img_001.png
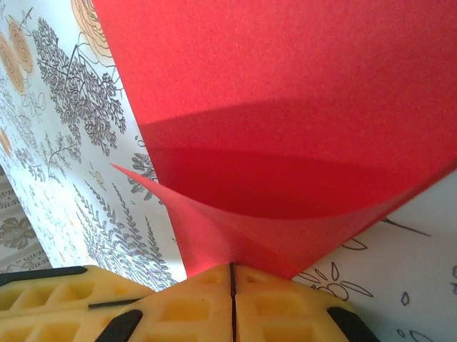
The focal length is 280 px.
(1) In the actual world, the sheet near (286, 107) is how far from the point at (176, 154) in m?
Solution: 0.05 meters
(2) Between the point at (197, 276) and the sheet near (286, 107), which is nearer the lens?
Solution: The sheet near (286, 107)
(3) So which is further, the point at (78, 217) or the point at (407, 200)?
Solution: The point at (78, 217)
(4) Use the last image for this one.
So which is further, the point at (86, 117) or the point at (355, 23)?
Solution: The point at (86, 117)
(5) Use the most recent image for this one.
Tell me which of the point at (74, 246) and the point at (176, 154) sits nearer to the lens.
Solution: The point at (176, 154)
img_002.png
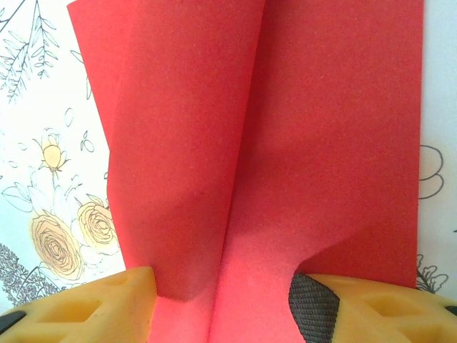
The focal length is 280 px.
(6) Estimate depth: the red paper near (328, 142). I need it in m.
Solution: 0.06 meters
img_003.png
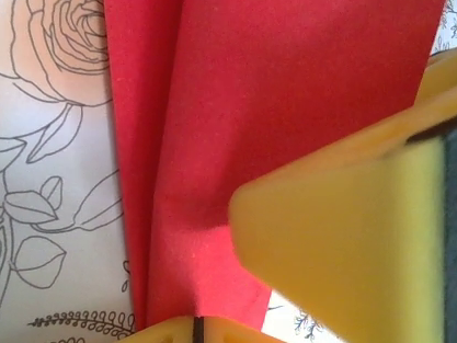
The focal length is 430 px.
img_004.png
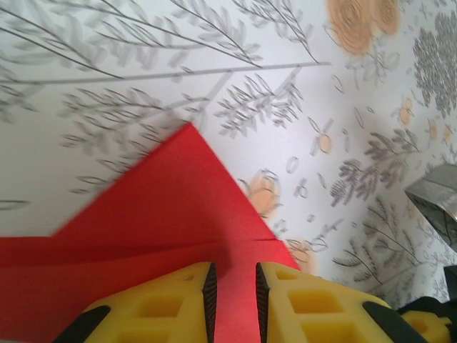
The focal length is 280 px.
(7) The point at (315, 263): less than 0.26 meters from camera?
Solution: Yes
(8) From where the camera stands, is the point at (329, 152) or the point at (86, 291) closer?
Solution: The point at (86, 291)
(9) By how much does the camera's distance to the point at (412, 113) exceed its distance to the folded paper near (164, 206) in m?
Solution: 0.10 meters
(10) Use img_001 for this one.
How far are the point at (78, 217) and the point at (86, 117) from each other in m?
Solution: 0.12 meters
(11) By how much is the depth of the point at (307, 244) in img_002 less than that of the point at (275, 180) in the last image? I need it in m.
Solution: 0.04 meters
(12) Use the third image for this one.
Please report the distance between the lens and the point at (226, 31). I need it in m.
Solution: 0.08 meters
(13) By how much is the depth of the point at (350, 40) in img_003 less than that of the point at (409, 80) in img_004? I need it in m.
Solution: 0.11 meters
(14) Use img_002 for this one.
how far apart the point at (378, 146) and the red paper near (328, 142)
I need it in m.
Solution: 0.01 meters
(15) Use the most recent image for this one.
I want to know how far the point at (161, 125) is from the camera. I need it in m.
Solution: 0.09 meters
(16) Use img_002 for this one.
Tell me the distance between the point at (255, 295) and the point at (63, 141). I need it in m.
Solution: 0.09 meters
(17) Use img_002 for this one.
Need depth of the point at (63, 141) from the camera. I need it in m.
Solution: 0.10 meters
